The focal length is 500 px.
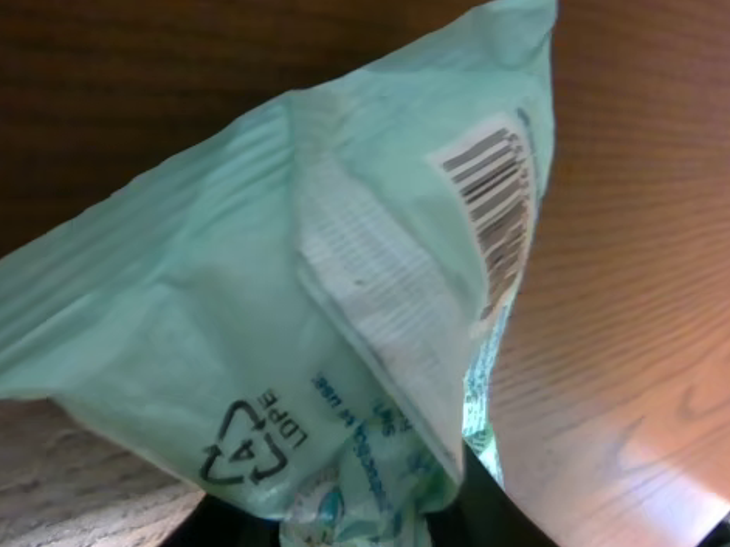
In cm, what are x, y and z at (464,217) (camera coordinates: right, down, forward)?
(1.3, -0.7, 6.8)

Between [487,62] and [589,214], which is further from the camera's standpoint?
[589,214]

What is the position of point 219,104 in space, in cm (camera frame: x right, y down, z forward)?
(-2.0, -2.3, 6.7)

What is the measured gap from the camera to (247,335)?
5.9 cm

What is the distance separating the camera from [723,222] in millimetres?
212

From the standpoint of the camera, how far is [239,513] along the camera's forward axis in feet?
0.205

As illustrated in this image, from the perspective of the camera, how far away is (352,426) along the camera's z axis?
6.6 centimetres

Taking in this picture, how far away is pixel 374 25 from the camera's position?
0.078 meters

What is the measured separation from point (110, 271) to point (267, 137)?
0.082 feet

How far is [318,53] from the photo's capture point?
7.4 centimetres

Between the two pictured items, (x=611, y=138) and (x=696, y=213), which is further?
(x=696, y=213)

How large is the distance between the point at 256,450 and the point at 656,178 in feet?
0.494

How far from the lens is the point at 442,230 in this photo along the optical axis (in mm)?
66

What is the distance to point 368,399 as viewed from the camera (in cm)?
6.6

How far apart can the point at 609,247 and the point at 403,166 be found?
11.5 centimetres

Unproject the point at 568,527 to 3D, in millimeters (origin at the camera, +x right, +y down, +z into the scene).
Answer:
(90, 113, 227)

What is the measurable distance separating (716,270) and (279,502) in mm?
236

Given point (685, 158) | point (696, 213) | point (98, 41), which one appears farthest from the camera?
point (696, 213)

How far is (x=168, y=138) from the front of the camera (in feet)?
0.213

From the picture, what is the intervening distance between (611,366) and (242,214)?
17.3 centimetres

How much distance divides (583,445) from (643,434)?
0.068m

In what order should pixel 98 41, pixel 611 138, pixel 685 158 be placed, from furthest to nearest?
1. pixel 685 158
2. pixel 611 138
3. pixel 98 41
